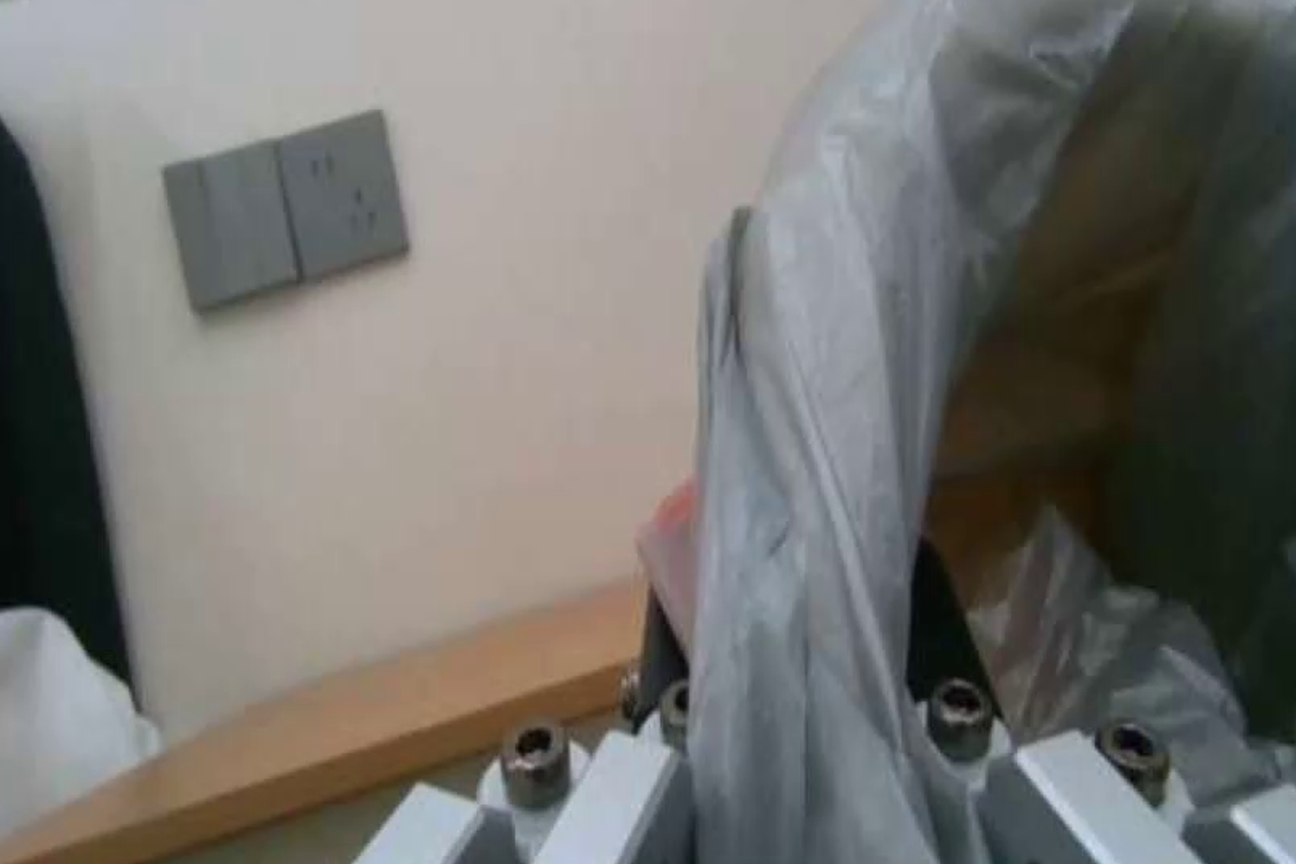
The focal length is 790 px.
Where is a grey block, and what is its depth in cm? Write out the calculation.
Pixel: (335, 168)
Edges: (288, 206), (396, 184)
Apparent size = √((396 − 288)² + (206 − 184)²) = 110 px
Real size ≈ 8.3 cm
Depth = focal length × real size ÷ apparent size = 790 × 8.3 ÷ 110 = 59.6 cm
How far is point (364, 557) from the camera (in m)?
0.627
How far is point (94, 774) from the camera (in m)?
0.505
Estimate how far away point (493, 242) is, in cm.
63.6
